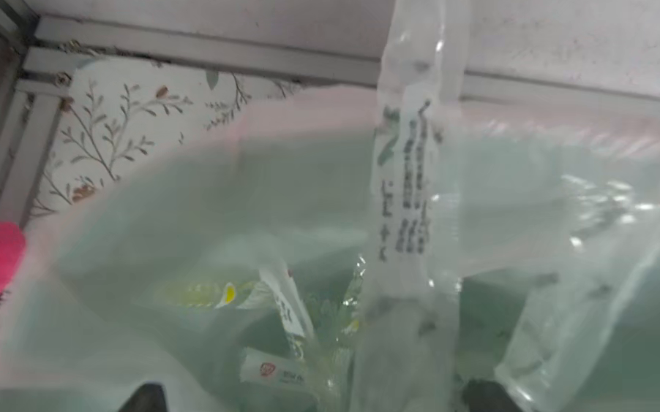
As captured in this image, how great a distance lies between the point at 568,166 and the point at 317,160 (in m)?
0.06

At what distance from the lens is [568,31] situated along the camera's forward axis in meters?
0.34

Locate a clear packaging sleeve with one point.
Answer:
(410,165)

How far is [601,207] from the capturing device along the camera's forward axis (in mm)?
111

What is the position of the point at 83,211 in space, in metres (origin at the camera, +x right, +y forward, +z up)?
(-0.052, 0.104, 0.000)

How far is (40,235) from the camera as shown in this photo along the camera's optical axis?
10.3cm

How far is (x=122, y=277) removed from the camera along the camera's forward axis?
118mm

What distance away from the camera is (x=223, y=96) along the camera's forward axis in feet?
1.27

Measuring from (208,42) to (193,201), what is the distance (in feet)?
1.08

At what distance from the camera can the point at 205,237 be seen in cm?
12.4

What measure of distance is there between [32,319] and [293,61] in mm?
319

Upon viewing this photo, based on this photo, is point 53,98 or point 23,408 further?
point 53,98

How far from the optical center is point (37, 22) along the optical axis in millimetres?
421

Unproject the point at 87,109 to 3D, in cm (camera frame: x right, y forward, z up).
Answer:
(-19.7, 39.3, 7.6)

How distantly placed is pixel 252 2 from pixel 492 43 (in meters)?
0.19

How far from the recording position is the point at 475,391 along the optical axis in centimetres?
9.4
